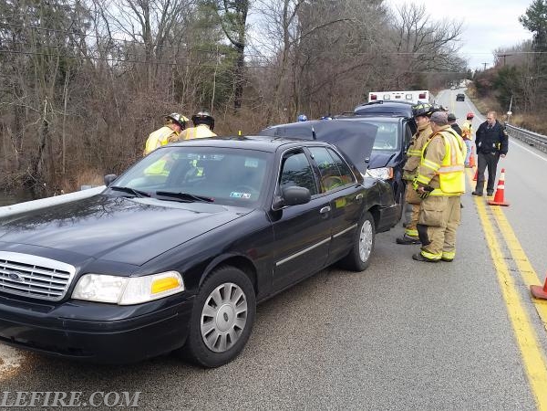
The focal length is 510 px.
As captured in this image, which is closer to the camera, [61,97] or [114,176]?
[114,176]

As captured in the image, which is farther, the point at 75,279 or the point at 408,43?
the point at 408,43

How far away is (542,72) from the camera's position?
70595 millimetres

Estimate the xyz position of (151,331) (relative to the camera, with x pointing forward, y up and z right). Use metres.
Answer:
(2.92, -0.72, -0.70)

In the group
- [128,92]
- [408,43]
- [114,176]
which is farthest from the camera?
[408,43]

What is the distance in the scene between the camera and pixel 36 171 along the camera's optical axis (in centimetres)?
2353

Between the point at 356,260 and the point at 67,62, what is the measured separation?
21.2m

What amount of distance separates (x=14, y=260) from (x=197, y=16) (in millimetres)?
28673

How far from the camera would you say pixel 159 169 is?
466cm

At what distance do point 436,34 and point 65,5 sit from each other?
162 feet

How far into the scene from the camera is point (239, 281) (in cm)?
360

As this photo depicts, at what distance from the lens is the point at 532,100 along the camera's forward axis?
2792 inches

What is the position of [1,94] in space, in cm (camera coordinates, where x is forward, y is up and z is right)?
(2468, 547, -1344)

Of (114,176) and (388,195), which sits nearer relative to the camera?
(114,176)

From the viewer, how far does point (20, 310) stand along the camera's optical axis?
286 centimetres

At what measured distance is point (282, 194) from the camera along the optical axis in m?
4.25

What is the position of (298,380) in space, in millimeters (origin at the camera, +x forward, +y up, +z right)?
(3384, -1144, 163)

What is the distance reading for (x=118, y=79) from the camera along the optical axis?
21610 millimetres

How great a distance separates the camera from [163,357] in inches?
140

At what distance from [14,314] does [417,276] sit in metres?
4.33

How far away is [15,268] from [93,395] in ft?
2.93

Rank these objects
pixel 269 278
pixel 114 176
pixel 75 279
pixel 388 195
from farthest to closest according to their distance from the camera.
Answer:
pixel 388 195
pixel 114 176
pixel 269 278
pixel 75 279

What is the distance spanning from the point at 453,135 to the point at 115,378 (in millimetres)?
4993
